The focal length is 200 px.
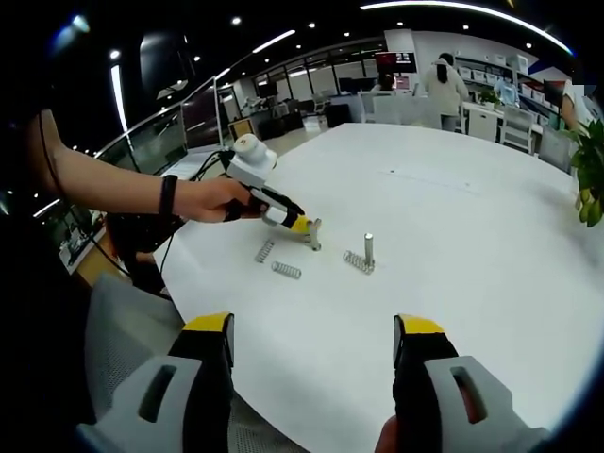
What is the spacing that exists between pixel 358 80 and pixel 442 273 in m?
5.52

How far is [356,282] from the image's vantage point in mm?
277

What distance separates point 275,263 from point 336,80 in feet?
19.29

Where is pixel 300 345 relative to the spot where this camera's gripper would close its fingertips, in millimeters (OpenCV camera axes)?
(-15, 83, 97)

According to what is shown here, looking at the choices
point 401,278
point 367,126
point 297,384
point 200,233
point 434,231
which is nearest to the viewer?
point 297,384

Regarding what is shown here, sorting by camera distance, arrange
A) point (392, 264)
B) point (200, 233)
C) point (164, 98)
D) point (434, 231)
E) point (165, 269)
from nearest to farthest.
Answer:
point (392, 264)
point (434, 231)
point (165, 269)
point (200, 233)
point (164, 98)

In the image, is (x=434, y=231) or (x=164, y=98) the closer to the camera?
(x=434, y=231)

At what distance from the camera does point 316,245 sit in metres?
0.34

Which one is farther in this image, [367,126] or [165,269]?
[367,126]

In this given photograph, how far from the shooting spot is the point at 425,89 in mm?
1611

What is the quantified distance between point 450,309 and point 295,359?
21.1 cm

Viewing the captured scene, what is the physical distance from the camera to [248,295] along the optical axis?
0.988 ft

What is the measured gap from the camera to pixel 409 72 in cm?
207.4

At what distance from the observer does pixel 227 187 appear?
281mm

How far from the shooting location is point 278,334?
0.24 metres

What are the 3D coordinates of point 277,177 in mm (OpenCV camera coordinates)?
(-103, -173, 632)

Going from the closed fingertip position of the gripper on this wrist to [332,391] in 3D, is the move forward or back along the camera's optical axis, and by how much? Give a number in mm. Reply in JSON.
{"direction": "forward", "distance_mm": 44}

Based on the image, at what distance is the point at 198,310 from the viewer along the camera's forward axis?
29.3 cm

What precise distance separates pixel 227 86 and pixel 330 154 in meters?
6.07

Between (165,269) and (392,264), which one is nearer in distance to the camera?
(392,264)

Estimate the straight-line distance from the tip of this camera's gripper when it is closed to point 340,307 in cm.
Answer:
13.9

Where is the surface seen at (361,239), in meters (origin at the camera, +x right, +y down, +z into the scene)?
(0.092, 0.014, 0.342)

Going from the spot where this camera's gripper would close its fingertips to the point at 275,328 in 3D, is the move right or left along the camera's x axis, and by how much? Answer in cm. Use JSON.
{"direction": "left", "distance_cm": 5.1}

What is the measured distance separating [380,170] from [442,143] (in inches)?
15.08

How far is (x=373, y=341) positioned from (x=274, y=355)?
125mm

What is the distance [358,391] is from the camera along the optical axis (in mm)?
163

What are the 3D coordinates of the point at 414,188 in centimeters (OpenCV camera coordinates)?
(25.0, -10.2, 42.2)
